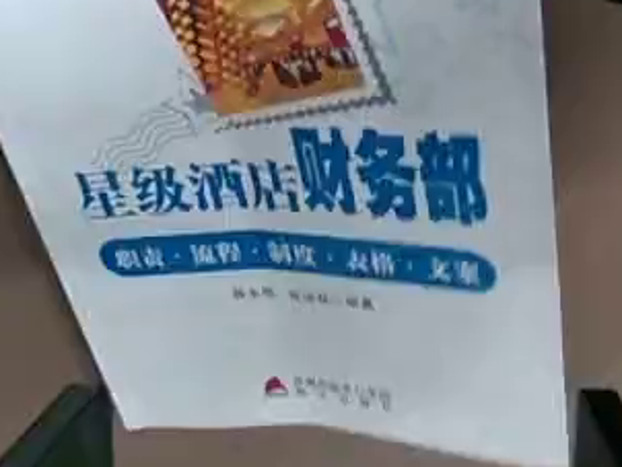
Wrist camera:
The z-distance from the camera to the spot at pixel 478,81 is 22.5 cm.
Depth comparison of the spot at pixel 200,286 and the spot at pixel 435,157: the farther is the spot at pixel 200,286.
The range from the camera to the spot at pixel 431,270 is 26.4 cm.
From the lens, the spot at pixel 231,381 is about 30.4 cm away.
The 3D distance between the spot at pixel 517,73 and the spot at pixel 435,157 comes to 3.7 cm.
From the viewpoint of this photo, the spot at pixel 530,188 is 23.8 cm away.
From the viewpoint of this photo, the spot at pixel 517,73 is 22.0 cm away.
